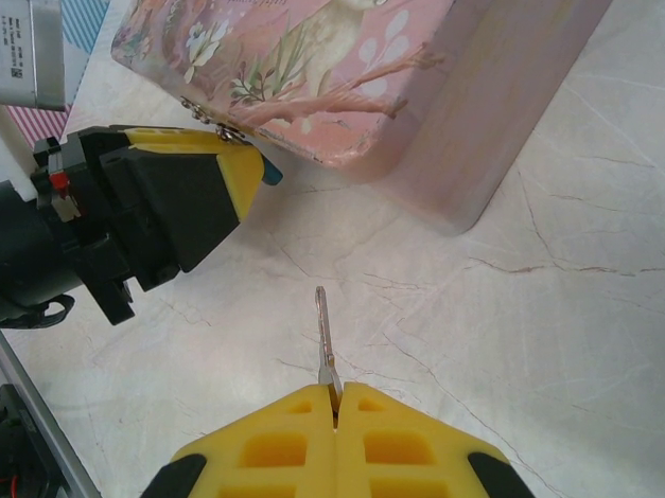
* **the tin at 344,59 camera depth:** 5.0 in
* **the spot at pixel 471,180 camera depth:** 6.2 in
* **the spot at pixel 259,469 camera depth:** 2.4 in
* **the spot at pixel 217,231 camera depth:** 7.9 in
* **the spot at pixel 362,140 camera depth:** 4.6 in
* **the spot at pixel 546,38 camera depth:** 5.8 in
